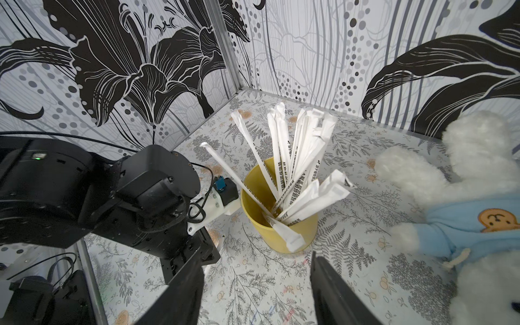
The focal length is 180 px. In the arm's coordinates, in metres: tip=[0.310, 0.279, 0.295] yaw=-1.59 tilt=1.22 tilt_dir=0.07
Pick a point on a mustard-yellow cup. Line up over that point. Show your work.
Mustard-yellow cup: pixel (255, 182)
Going straight down, the gripper lands at: (298, 319)
Gap right in the picture ≈ -0.040 m
Gap up in the picture ≈ 0.161 m
Picture right, in the arm's axes = (cos(yaw), sin(yaw)) = (cos(-1.59), sin(-1.59)) = (-0.019, -1.000)
Picture up, in the arm's axes = (-sin(yaw), cos(yaw)) = (1.000, -0.019)
Move = gap right × picture right + gap up × picture up = -0.040 × (-0.019, -1.000) + 0.161 × (1.000, -0.019) = (0.162, 0.037) m
Target = tip + move = (0.310, 0.279) + (0.162, 0.037) = (0.472, 0.316) m
Distance to move = √(0.162² + 0.037²) = 0.166 m
Already lined up (within 0.02 m)? 0.166 ≥ 0.02, so no
